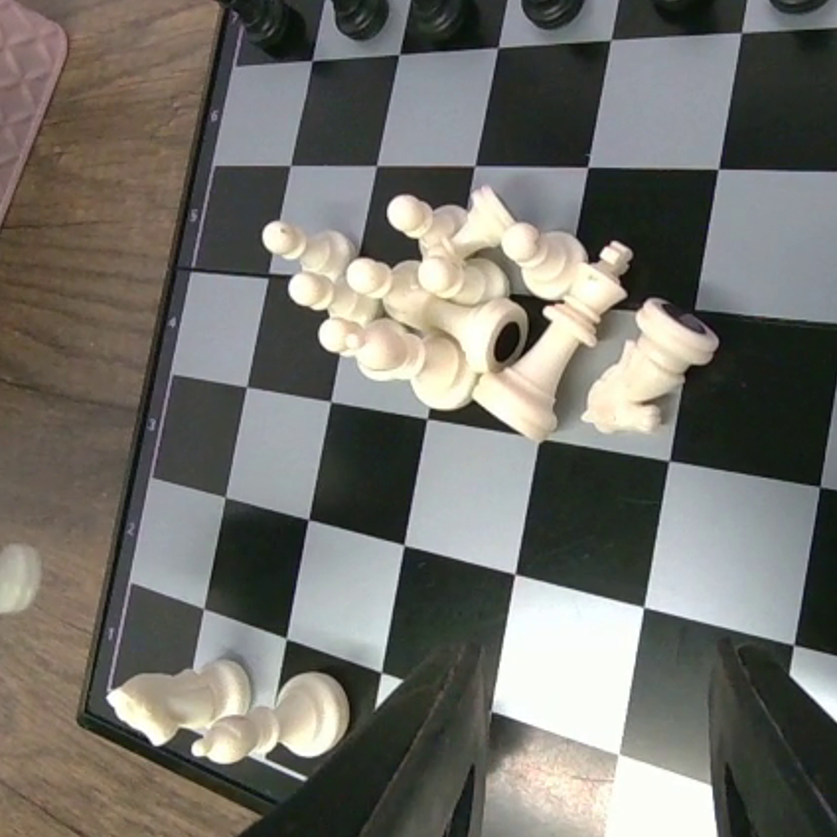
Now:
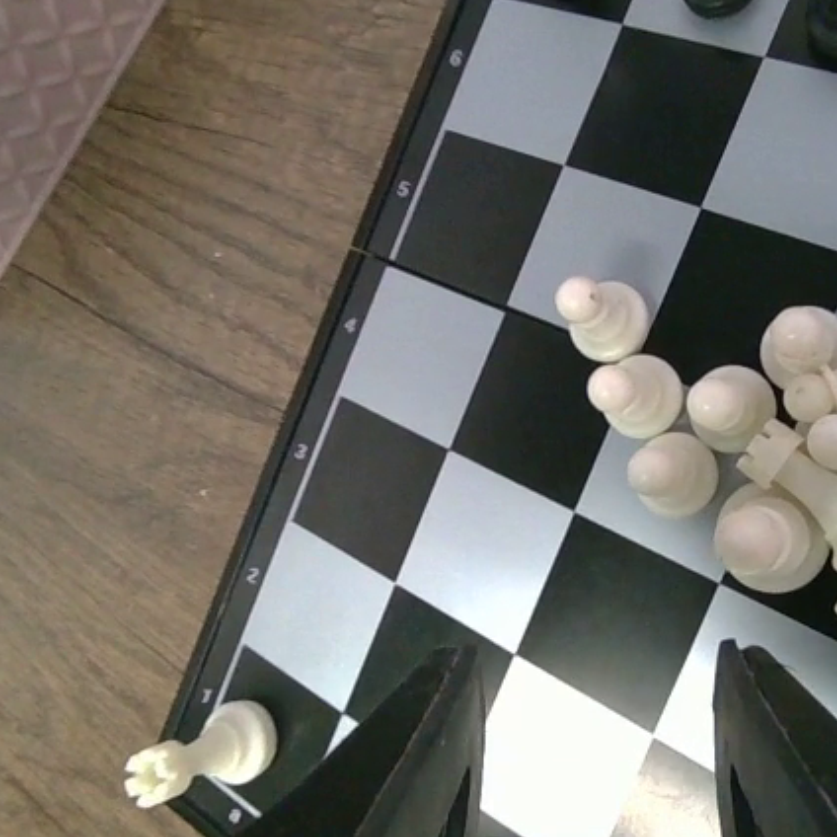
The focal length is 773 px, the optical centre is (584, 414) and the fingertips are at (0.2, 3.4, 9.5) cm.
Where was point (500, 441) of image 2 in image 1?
[279, 369]
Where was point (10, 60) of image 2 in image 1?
out of view
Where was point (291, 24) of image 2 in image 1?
[120, 131]
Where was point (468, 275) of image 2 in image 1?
[242, 261]
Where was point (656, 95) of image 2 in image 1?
[339, 102]
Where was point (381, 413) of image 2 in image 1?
[200, 377]
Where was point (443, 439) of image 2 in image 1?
[242, 381]
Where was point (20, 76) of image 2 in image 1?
out of view
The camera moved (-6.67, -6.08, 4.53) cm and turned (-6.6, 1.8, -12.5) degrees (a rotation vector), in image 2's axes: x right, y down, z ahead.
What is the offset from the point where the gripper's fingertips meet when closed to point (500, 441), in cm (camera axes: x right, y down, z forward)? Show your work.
In image 1: (279, 369)
Lens distortion: small
Corrected for the turn = (279, 369) rotated by (6.6, -1.8, 12.5) degrees = (272, 208)
Disparity in y = 208 - 441 = -233 px
Pixels from centre = 208 - 414 = -206 px
Depth = (focal length * move down - pixels from centre * move ahead) / disparity = (773 * (-6.08) - (-206) * 4.53) / (-233) = (-4699.84 - (-933.18)) / (-233) = -3766.66 / (-233) = 16.2 cm
Right of the camera = (x - centre x) * depth / focal length = (500 - 584) * 16.2 / 773 = -1.8 cm
Down from the camera = (y - centre y) * depth / focal length = (441 - 414) * 16.2 / 773 = 0.6 cm
From the fingertips = (right, down, depth) - fingertips = (-1.8, 0.6, 16.2) - (0.2, 3.4, 9.5) = (-2.0, -2.8, 6.7) cm
Between the fingers? no
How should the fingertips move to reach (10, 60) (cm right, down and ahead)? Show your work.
In image 1: out of view, so can't triangulate
Depth by eye ~ 21.0 cm
Right of the camera ~ -15.8 cm
Down from the camera ~ -9.8 cm
From the fingertips = (right, down, depth) - fingertips = (-15.8, -9.8, 21.0) - (0.2, 3.4, 9.5) = (-16.0, -13.2, 11.5) cm
Between the fingers? no
